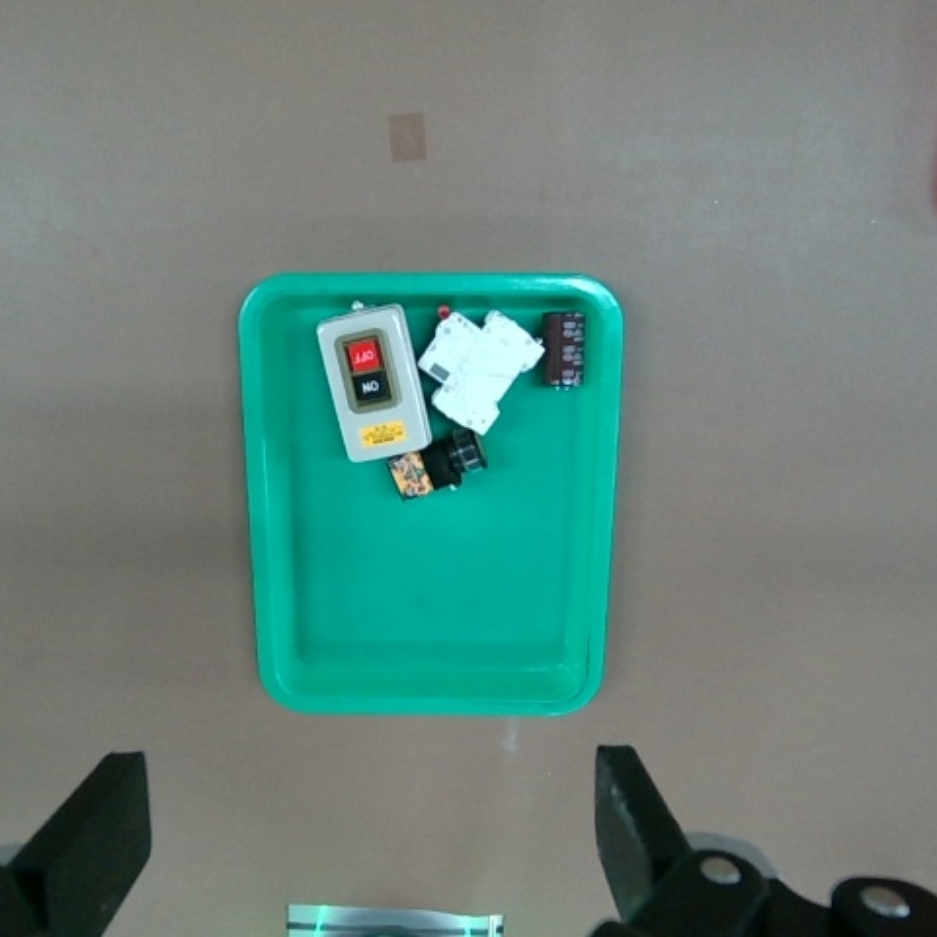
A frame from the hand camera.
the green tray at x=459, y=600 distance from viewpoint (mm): 593
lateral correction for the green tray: right
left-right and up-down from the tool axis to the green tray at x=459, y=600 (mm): right: 37 and down: 72
